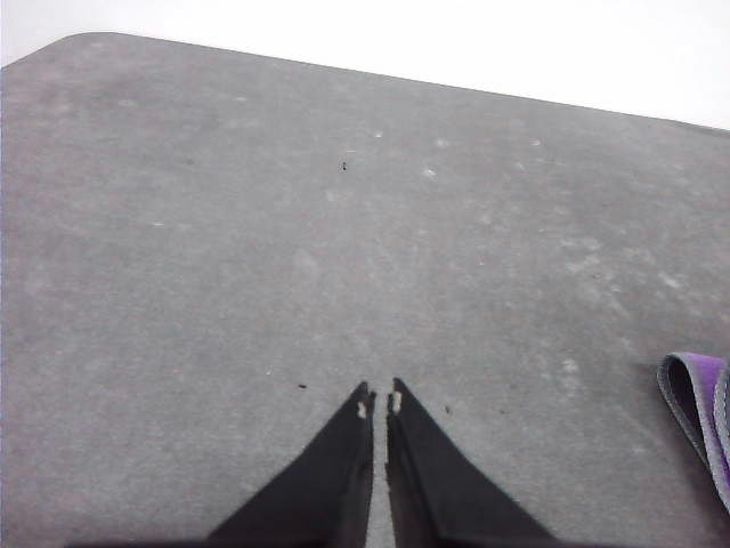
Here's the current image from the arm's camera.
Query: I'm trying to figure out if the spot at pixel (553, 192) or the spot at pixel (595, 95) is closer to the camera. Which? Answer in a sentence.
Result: Of the spot at pixel (595, 95) and the spot at pixel (553, 192), the one nearer the lens is the spot at pixel (553, 192).
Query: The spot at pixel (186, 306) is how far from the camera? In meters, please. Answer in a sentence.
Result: In camera coordinates, the spot at pixel (186, 306) has a depth of 0.288 m.
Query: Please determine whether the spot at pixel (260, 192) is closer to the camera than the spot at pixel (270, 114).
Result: Yep
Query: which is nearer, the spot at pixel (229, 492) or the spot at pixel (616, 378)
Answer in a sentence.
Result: Of the spot at pixel (229, 492) and the spot at pixel (616, 378), the shallower in depth is the spot at pixel (229, 492).
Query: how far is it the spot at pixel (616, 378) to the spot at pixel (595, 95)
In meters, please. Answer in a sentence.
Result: The 3D distance between the spot at pixel (616, 378) and the spot at pixel (595, 95) comes to 0.524 m.
